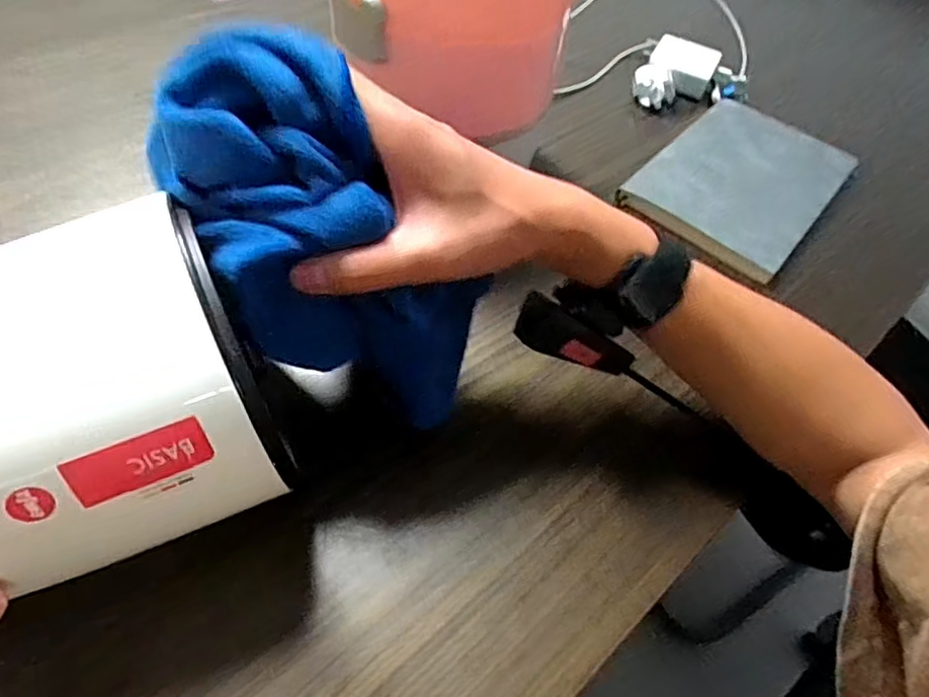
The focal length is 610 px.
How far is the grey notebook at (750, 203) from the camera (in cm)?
55.9
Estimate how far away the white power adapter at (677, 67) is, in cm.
64.6
